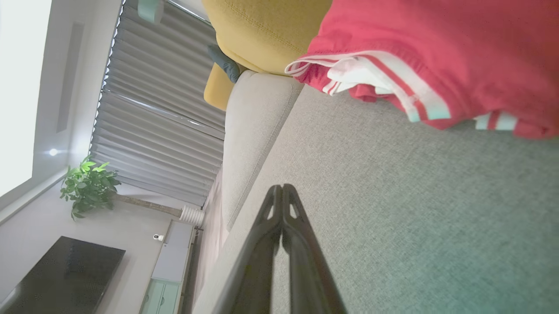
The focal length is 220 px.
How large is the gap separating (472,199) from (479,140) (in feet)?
0.11

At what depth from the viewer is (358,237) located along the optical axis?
6.21 inches

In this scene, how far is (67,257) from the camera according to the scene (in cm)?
225.9

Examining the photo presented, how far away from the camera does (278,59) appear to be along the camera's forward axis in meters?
0.57

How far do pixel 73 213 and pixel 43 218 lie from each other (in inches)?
12.18

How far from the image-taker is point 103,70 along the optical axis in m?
2.98

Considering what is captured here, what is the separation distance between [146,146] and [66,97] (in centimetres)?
118.9

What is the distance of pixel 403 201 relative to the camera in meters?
0.14

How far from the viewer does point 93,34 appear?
2778mm

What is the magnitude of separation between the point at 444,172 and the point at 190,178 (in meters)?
4.27

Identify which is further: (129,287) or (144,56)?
(144,56)

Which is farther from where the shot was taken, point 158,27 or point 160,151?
point 160,151

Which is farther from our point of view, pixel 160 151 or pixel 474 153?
pixel 160 151

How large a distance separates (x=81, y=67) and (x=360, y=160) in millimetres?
4208

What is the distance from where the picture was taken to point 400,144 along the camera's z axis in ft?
0.50

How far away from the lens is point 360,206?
0.16 meters

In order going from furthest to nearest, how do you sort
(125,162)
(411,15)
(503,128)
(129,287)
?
(125,162), (129,287), (411,15), (503,128)

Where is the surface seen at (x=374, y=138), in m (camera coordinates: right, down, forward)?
(0.076, -0.029, 0.174)

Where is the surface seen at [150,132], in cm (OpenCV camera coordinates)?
(-212.6, -69.4, 351.2)

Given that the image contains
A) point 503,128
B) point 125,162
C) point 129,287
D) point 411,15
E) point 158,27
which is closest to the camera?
point 503,128

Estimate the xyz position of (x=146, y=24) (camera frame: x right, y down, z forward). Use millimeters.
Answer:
(-1877, -2117, 2935)

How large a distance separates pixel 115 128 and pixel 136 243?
187.8cm

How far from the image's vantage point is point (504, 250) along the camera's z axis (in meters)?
0.09
